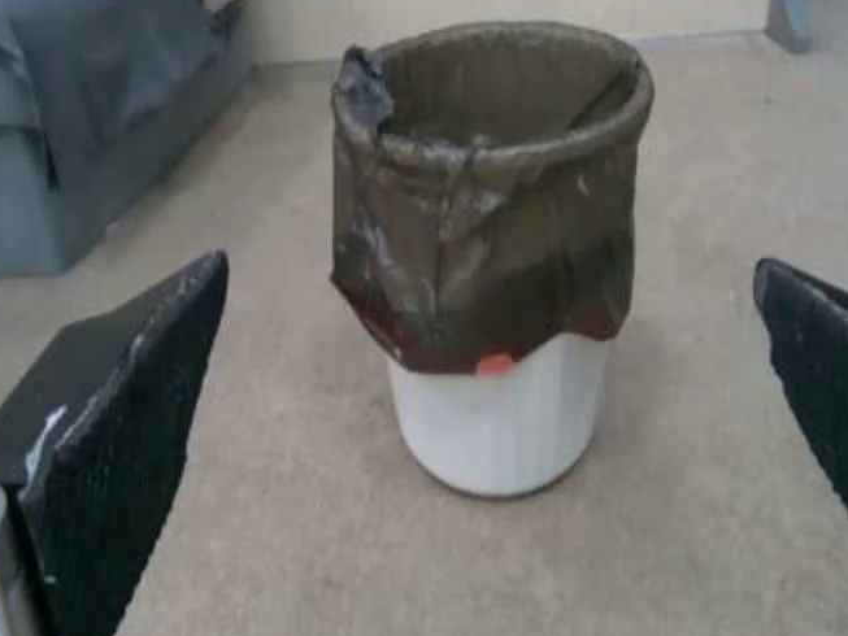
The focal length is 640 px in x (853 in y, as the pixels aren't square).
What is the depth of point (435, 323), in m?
0.458
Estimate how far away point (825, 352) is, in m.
0.097
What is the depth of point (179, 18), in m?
1.082
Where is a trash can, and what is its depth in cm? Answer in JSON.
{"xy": [490, 312], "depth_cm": 44.7}
